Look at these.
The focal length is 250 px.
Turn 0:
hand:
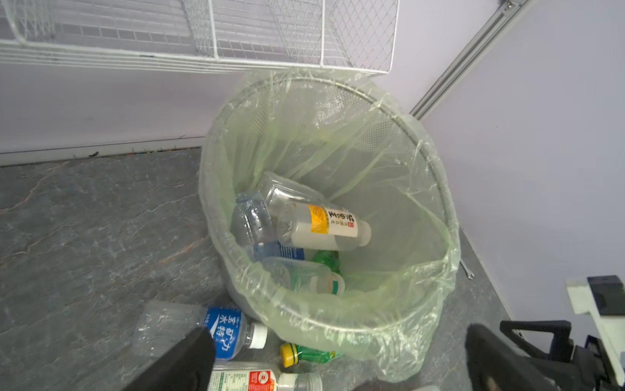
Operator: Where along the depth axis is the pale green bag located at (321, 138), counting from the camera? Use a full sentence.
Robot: The photo places the pale green bag located at (321, 138) at a depth of 14.0 inches.
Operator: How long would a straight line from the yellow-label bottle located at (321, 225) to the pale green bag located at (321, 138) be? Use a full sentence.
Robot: The distance of the yellow-label bottle located at (321, 225) from the pale green bag located at (321, 138) is about 4.4 inches.
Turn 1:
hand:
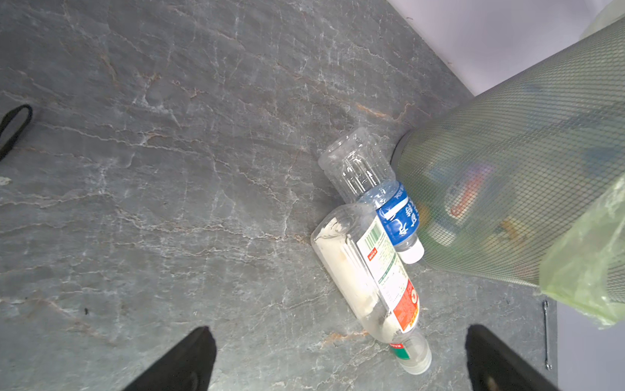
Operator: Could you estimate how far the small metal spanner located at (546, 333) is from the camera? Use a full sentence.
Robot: The camera sees the small metal spanner located at (546, 333) at a depth of 21.0 inches.
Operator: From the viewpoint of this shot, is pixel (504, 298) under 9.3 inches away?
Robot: Nope.
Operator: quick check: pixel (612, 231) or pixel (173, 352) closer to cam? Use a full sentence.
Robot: Of pixel (612, 231) and pixel (173, 352), the lower depth value goes to pixel (173, 352).
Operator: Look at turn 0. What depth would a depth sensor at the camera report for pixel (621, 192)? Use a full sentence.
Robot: The range from the camera to pixel (621, 192) is 17.2 inches.
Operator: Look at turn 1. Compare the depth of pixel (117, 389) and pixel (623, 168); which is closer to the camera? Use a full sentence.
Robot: Between pixel (623, 168) and pixel (117, 389), the nearer to the camera turns out to be pixel (623, 168).
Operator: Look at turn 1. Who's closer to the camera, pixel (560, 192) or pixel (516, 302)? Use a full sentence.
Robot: The nearer to the camera, of pixel (560, 192) and pixel (516, 302), is pixel (560, 192).
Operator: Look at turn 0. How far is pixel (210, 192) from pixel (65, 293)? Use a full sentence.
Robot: The distance separating pixel (210, 192) and pixel (65, 293) is roughly 13.0 inches.
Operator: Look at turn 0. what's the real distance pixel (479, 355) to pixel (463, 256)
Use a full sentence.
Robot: The distance of pixel (479, 355) from pixel (463, 256) is about 26.2 inches.
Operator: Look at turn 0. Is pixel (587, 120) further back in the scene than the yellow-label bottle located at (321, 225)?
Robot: Yep.
